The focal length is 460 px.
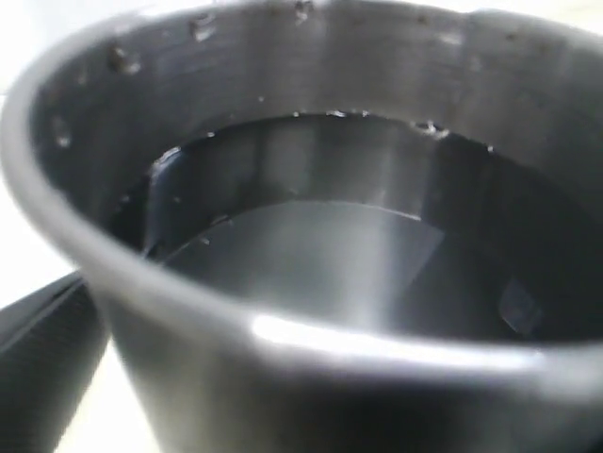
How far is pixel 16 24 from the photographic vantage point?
36.7 centimetres

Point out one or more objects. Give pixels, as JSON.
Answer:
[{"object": "cup", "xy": [310, 256]}]

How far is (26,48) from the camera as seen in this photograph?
1.249 feet

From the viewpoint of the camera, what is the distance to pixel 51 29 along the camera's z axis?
38.6 centimetres
